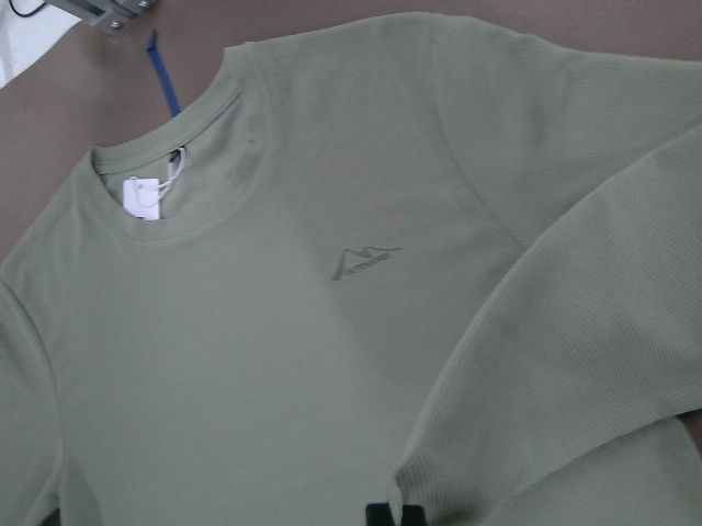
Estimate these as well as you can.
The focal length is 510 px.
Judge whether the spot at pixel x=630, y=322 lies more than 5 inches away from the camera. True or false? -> True.
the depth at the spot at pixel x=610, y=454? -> Approximately 12.4 inches.
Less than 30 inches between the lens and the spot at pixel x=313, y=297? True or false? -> True.
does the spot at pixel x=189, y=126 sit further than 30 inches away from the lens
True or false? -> False.
